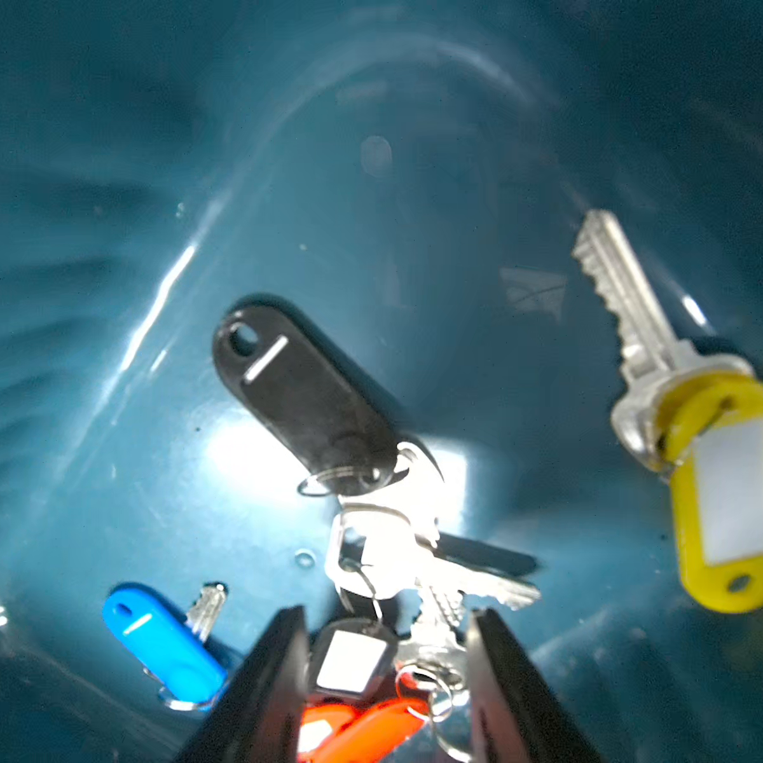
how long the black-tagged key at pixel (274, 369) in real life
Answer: 0.051m
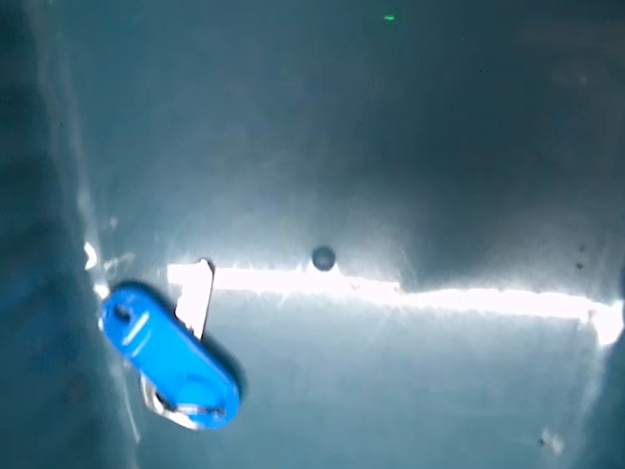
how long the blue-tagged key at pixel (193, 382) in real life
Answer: 0.049m
